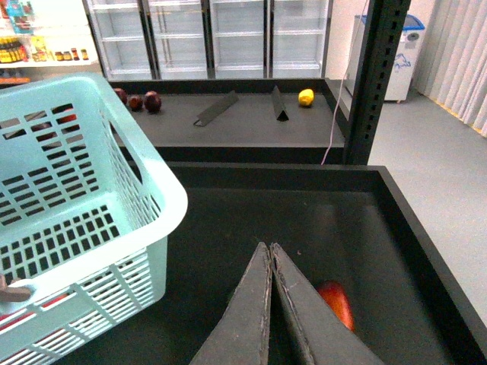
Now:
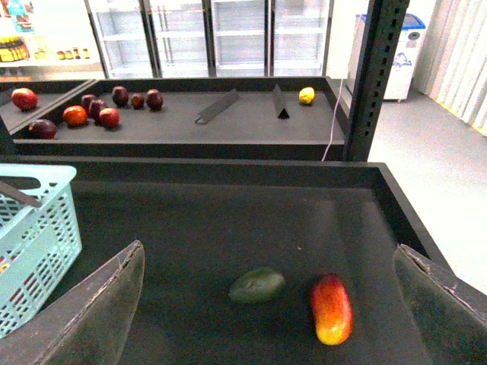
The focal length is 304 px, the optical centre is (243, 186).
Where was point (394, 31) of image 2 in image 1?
[395, 34]
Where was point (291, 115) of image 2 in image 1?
[290, 118]
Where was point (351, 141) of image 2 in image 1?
[351, 144]
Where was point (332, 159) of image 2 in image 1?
[331, 162]
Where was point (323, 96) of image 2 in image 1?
[322, 97]
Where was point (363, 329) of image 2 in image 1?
[364, 337]
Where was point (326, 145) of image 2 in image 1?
[325, 148]
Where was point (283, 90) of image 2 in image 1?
[282, 92]
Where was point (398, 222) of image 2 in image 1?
[399, 226]
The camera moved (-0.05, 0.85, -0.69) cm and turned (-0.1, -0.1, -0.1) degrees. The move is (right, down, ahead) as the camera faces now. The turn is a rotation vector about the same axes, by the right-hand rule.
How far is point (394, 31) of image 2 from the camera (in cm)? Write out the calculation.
Same point in image 1: (395, 34)
Lens distortion: small
With the camera's turn undone = (395, 34) rotated by (0.1, 0.1, 0.1) degrees = (396, 33)
Parallax in x = 396 − 394 = 2 px, too small to triangulate
Depth ≈ 61.7 cm
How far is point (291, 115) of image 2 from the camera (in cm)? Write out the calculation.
Same point in image 1: (290, 118)
Lens distortion: small
With the camera's turn undone = (290, 118) rotated by (0.1, 0.1, 0.1) degrees = (291, 118)
Parallax in y = 118 − 115 = 3 px, too small to triangulate
Depth ≈ 123.0 cm
